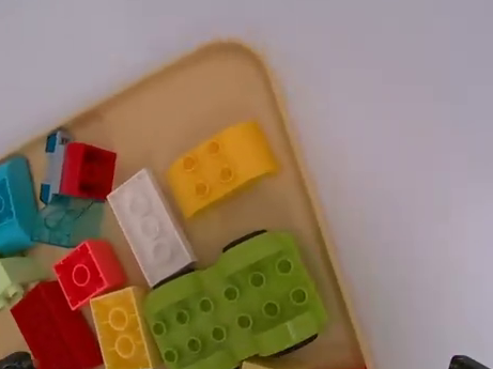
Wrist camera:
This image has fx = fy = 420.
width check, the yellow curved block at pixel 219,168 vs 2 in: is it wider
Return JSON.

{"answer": false}

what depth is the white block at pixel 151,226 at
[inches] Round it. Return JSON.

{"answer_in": 10}

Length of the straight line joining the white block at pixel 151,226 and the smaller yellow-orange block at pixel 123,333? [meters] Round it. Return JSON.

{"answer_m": 0.06}

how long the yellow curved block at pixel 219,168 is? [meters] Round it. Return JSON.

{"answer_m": 0.06}

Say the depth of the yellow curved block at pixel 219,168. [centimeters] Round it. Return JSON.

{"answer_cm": 22}

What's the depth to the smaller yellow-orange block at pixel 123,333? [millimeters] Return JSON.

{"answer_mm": 242}

